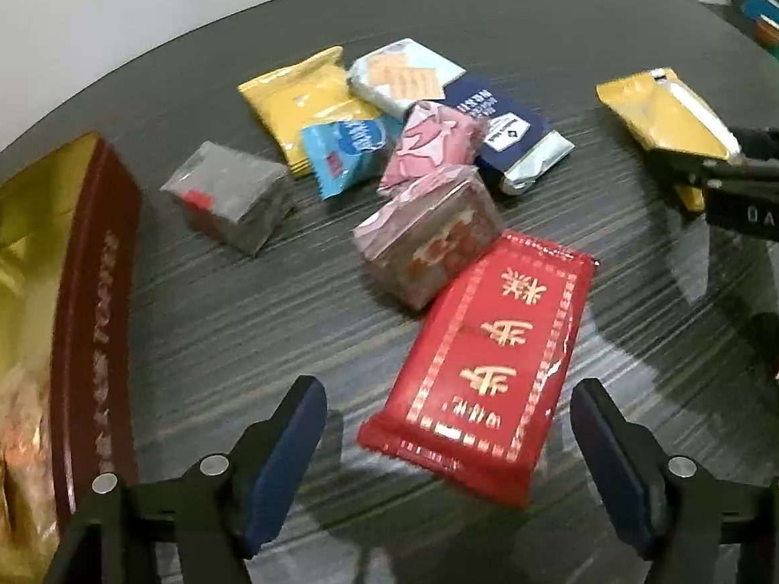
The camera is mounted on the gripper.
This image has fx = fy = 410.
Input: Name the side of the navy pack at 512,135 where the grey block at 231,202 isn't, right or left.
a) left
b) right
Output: b
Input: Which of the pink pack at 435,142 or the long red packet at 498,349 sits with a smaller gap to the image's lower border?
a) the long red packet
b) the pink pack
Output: a
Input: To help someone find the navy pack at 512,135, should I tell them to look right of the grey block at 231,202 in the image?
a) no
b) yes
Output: b
